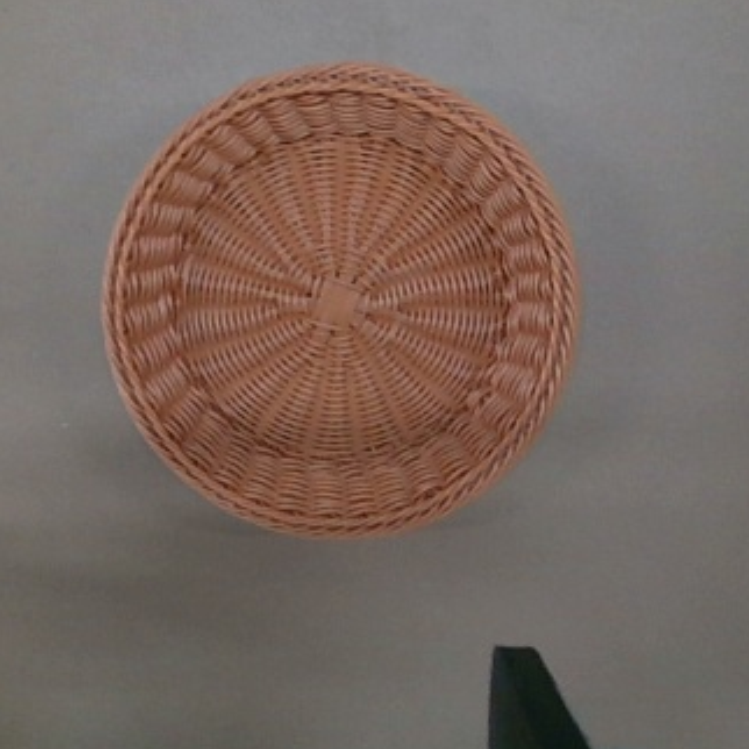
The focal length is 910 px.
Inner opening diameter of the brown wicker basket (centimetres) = 27
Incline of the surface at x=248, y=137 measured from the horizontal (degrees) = 56
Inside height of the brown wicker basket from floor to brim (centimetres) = 5
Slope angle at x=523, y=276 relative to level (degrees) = 57
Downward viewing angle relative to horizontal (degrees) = 80
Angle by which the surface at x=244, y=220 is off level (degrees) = 2
